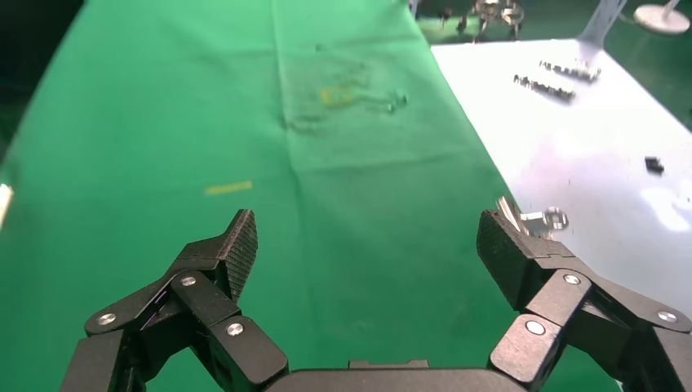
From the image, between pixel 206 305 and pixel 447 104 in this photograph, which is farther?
pixel 447 104

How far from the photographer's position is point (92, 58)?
551 millimetres

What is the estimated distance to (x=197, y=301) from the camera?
93mm

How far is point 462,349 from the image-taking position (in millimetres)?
303

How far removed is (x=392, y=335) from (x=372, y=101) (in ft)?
1.076

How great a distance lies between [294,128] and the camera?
0.472 meters

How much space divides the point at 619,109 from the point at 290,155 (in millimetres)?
637

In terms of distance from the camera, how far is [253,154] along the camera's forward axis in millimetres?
444

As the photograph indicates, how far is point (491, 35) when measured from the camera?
222.7 centimetres

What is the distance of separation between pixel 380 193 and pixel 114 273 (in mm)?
283

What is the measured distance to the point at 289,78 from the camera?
0.537m

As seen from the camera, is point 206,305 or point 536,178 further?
point 536,178

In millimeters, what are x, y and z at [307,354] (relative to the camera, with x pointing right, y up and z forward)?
(-35, -131, 300)

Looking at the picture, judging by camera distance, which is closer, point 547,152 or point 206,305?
point 206,305

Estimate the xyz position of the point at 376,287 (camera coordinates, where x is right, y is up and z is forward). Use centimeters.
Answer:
(2.7, -8.3, 33.8)

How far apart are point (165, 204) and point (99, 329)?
343mm

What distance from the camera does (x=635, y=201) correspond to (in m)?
0.534

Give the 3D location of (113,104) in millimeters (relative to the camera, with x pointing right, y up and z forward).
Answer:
(-326, 132, 489)

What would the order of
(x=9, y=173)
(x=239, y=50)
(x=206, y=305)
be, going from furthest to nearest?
(x=239, y=50) > (x=9, y=173) > (x=206, y=305)

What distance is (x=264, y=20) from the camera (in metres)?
0.637

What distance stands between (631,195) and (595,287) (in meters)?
0.575

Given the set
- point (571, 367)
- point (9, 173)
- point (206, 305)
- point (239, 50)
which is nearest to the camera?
point (206, 305)

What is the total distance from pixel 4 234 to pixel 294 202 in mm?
299
